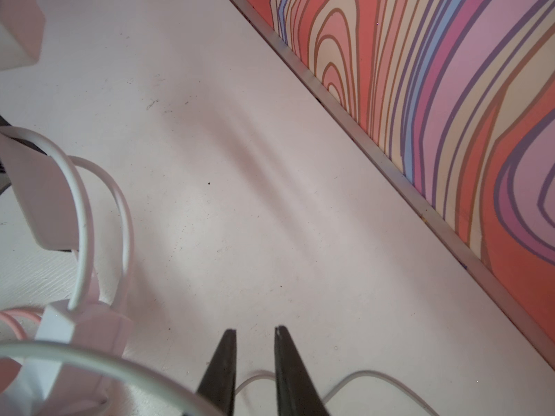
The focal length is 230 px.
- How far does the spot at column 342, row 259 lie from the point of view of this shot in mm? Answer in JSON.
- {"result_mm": 289}
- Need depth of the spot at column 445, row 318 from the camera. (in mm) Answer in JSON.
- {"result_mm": 282}
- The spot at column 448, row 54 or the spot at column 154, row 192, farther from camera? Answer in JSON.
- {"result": "spot at column 154, row 192"}
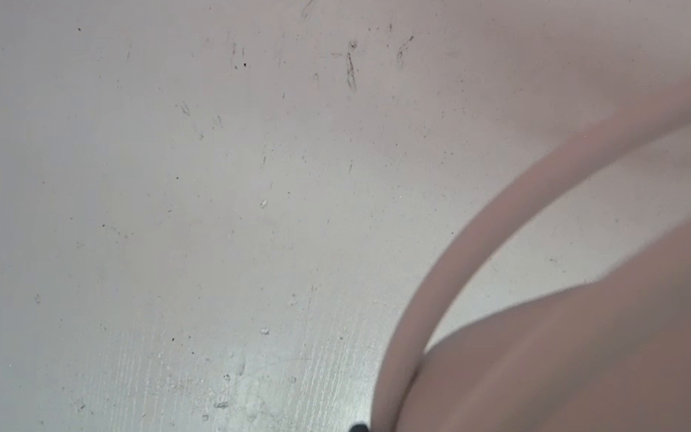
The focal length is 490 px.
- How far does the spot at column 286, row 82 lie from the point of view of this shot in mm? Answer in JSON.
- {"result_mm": 246}
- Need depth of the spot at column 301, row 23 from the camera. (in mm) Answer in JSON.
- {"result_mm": 239}
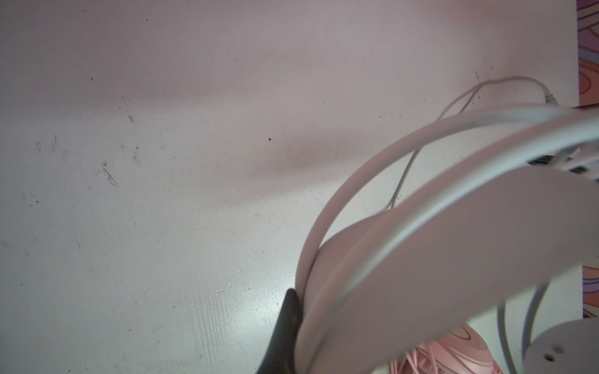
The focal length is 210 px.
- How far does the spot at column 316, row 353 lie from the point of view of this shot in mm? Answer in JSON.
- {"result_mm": 64}
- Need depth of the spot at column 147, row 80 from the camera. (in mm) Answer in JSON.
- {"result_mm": 195}
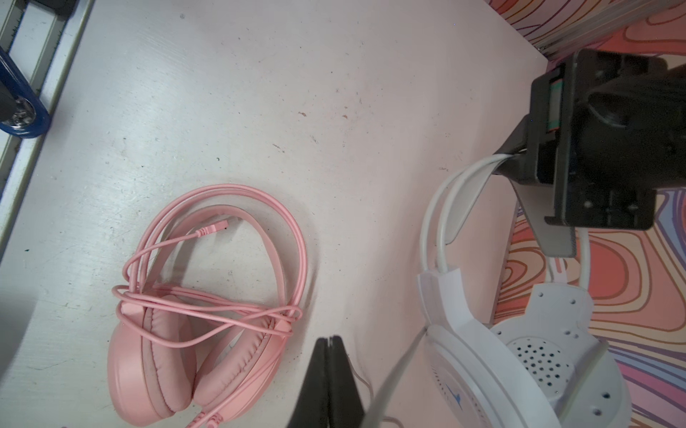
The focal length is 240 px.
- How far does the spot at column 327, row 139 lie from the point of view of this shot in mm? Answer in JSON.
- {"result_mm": 344}
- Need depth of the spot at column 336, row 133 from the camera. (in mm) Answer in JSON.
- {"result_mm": 348}
